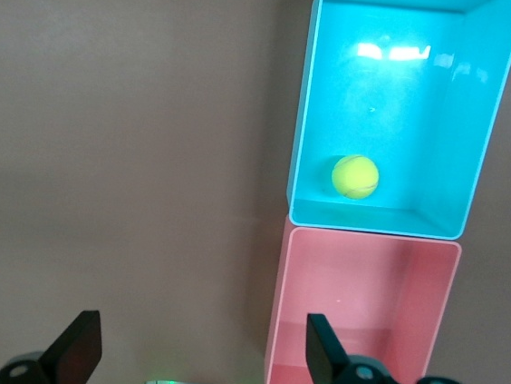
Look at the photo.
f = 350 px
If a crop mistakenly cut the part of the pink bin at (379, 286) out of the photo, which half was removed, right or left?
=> right
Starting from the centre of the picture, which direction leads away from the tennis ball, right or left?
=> left
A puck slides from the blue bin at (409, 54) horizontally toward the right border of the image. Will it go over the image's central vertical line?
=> no
